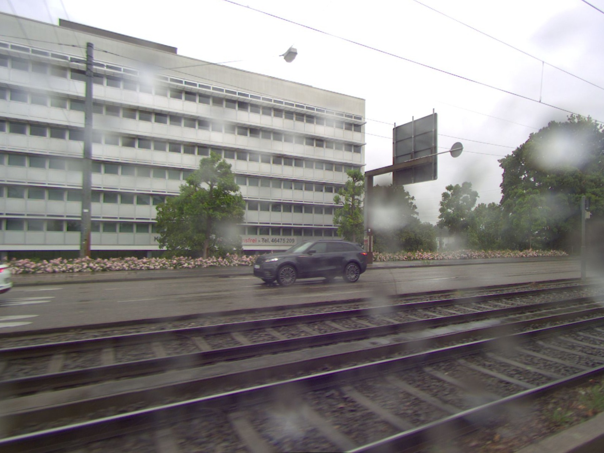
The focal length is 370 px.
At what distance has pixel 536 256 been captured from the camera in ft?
101

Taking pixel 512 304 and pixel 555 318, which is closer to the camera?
pixel 555 318

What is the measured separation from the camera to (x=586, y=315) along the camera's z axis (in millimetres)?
8186

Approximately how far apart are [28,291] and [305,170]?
4828 centimetres

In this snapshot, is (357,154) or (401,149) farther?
(357,154)

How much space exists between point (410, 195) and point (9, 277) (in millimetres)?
43236

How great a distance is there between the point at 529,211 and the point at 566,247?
44.9 feet

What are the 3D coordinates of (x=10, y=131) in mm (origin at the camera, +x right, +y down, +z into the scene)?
(-31690, -9877, 42070)

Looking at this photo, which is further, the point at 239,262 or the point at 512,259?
the point at 512,259

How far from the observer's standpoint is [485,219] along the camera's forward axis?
210ft

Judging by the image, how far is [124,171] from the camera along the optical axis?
154ft

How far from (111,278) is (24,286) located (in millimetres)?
3216

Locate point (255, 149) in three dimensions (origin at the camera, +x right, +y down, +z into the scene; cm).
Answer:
(-678, -1071, 5442)

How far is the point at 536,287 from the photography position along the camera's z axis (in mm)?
11704

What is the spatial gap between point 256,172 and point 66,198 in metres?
23.0

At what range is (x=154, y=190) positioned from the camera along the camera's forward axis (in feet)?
157

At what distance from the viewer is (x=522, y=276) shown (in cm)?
1581

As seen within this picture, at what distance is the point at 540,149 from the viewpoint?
1643 inches

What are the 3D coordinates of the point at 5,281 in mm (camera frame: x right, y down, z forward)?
(-7757, 1377, 10107)

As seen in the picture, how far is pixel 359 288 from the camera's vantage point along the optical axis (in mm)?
12143

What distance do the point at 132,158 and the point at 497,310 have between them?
46.3 m

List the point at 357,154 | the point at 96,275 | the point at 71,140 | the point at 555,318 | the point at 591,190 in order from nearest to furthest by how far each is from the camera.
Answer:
the point at 555,318 < the point at 96,275 < the point at 591,190 < the point at 71,140 < the point at 357,154

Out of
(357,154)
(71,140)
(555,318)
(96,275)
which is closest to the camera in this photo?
(555,318)
